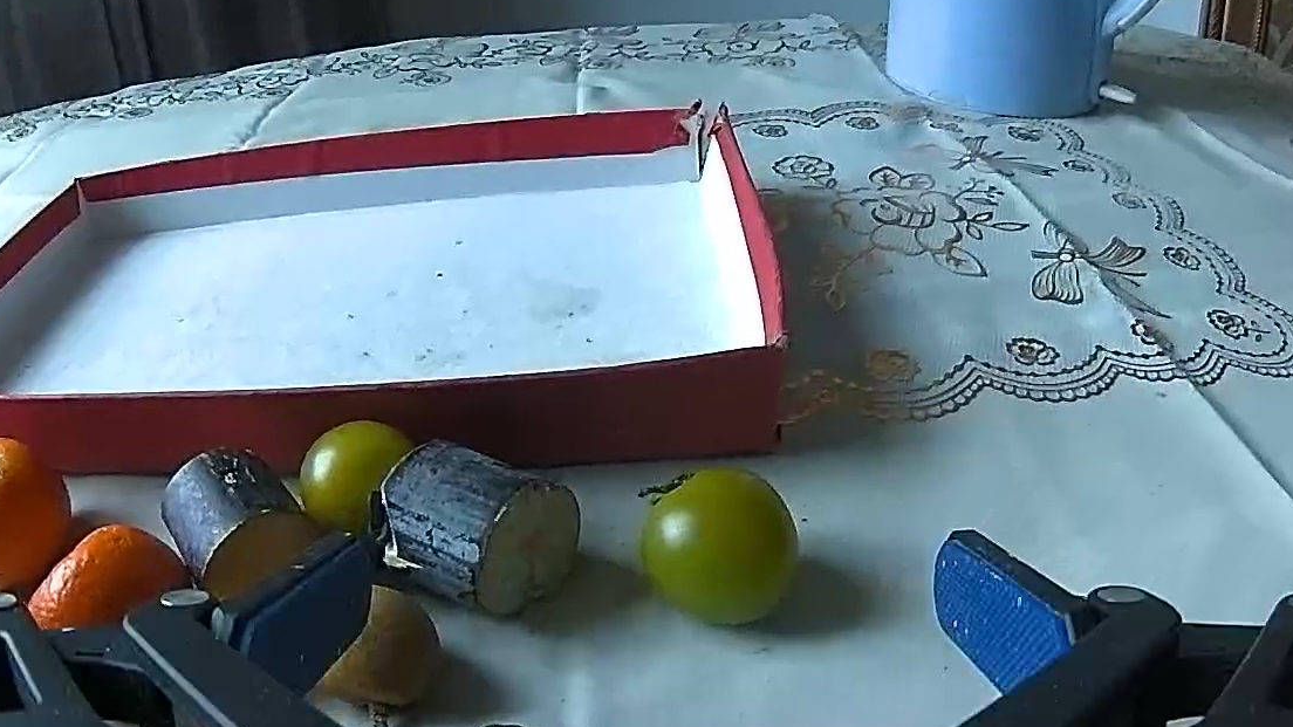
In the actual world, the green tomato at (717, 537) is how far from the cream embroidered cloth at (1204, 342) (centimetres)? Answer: 22.2
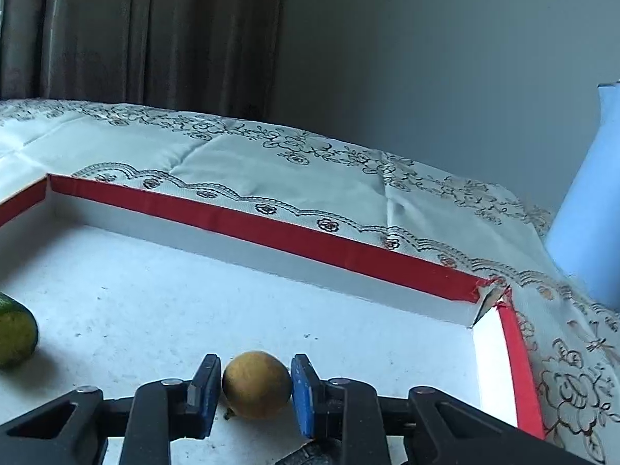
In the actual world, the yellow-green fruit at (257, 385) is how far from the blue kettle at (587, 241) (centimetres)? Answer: 38.7
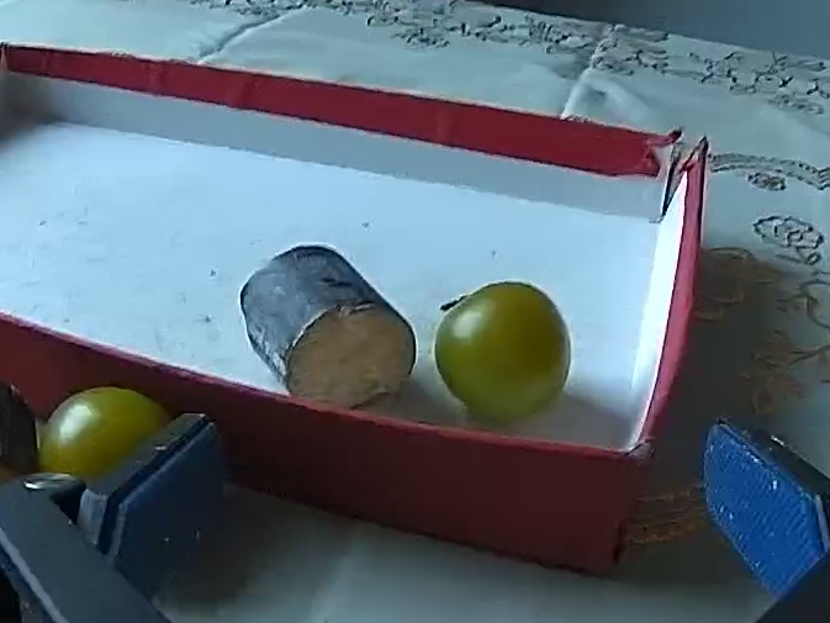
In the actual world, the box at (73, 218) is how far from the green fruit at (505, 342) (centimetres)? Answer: 17.9
